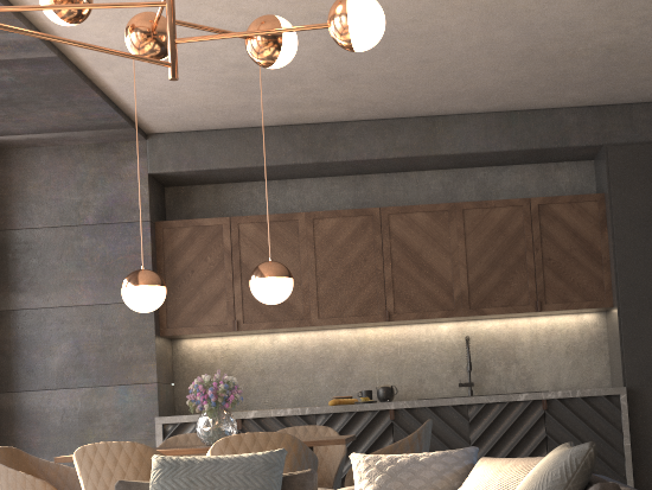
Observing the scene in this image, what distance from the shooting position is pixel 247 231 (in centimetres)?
799

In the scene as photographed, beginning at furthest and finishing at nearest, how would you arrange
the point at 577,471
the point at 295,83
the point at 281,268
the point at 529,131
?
1. the point at 529,131
2. the point at 295,83
3. the point at 281,268
4. the point at 577,471

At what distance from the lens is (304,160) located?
25.9 ft

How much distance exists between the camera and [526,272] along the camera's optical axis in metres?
7.74

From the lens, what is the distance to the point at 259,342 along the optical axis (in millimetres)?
8207

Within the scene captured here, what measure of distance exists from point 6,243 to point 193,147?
1546 mm

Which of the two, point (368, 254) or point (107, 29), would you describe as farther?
point (368, 254)

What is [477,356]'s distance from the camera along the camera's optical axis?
8.03 m

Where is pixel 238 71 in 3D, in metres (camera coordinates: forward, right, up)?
(6.72, -0.53, 1.07)

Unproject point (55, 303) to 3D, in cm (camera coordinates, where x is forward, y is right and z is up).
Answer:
(791, -198, -44)

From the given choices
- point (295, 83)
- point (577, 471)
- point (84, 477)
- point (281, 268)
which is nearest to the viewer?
point (577, 471)

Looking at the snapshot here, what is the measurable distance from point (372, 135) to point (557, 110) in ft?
4.56

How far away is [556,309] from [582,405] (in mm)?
765

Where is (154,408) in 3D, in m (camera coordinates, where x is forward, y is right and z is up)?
(7.72, -1.24, -1.20)

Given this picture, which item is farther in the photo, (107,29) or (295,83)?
(295,83)

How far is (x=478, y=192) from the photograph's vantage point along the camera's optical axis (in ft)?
27.0

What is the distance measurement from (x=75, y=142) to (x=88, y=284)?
1.05 m

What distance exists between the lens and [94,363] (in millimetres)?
7812

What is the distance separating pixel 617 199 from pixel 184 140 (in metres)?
3.24

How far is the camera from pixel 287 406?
26.6ft

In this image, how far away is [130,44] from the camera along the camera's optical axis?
13.5 feet

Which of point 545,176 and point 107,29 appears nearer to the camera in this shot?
point 107,29

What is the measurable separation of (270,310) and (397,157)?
4.86 feet
